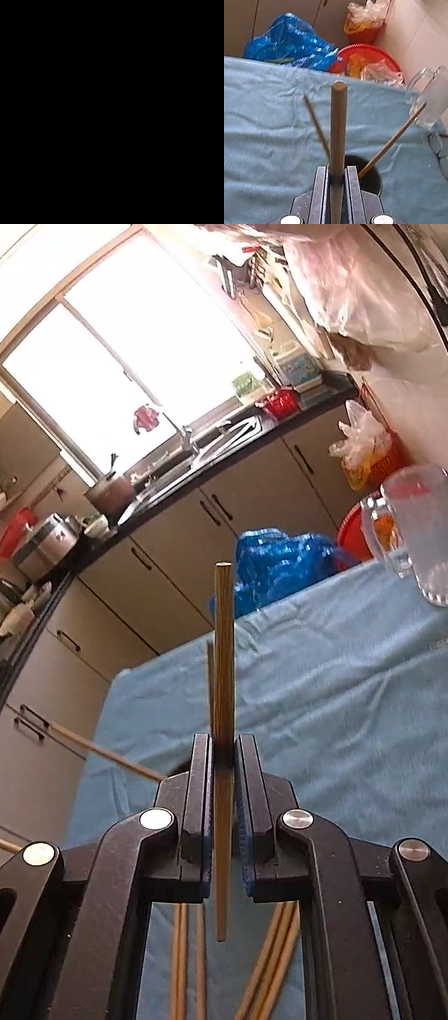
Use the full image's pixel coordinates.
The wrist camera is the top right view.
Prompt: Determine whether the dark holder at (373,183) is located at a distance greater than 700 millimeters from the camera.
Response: No.

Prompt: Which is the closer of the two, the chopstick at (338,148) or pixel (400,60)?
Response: The chopstick at (338,148).

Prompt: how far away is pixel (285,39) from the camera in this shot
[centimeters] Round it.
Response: 90 centimeters.

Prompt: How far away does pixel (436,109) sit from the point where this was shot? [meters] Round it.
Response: 0.58 meters.

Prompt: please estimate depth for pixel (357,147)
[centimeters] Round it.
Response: 49 centimeters.

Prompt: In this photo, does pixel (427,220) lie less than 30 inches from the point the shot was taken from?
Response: Yes.

